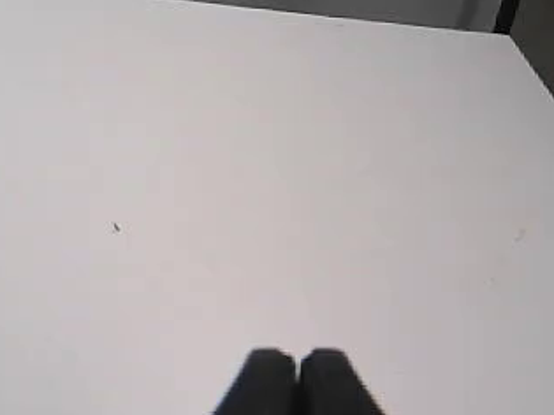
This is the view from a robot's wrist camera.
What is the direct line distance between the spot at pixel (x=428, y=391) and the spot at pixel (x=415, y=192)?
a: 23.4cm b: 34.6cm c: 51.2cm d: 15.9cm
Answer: d
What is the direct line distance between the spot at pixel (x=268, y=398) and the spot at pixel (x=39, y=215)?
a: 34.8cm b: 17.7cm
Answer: a
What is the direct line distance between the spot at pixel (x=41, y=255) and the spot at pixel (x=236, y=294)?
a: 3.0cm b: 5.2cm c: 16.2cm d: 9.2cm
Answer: d
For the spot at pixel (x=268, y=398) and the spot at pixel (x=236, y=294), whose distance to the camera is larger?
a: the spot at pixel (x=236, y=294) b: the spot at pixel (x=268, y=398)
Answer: a
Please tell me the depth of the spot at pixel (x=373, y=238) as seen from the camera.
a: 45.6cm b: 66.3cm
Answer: a
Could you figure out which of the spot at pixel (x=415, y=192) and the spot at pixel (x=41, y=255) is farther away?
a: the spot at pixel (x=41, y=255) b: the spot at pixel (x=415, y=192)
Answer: b
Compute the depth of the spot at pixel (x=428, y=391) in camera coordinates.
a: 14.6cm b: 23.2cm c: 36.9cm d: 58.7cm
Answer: c
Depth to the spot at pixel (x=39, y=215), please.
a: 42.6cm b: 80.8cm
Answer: a
